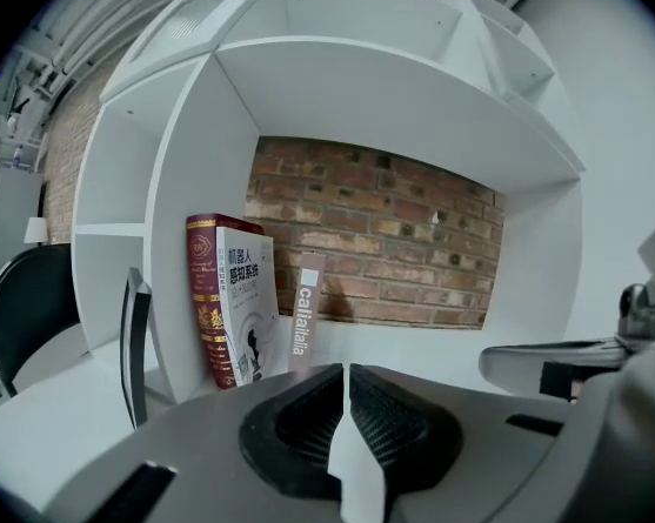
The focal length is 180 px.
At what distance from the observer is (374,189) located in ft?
1.472

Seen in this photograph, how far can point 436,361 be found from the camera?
15.25 inches

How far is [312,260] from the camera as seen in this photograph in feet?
0.706

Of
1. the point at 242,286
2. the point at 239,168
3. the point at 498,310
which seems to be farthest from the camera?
the point at 498,310

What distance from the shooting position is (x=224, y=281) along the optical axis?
20.2 cm

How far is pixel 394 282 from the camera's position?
466 mm

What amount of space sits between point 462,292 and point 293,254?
525mm

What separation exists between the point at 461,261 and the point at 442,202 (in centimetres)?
18.8

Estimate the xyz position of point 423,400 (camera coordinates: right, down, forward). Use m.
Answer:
(0.038, 0.056, 0.053)

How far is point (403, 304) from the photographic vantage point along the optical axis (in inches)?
18.50

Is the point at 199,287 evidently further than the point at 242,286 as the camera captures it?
No

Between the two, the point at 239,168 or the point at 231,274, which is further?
the point at 239,168

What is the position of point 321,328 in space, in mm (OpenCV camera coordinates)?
(-15, 159, 404)

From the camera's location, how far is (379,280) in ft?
1.530

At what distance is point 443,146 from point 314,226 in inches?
13.89

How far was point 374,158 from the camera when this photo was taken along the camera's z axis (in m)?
0.442

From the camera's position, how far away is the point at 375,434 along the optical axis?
0.070m

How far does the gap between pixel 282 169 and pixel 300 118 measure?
0.160 meters

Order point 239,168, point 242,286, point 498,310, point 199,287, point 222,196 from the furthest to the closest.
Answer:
point 498,310, point 239,168, point 222,196, point 242,286, point 199,287

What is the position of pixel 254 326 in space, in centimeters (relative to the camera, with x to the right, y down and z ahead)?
(-12.4, 10.7, 27.8)

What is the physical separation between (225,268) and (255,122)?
13.29 inches

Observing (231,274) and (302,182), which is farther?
(302,182)

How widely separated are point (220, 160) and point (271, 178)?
207 millimetres
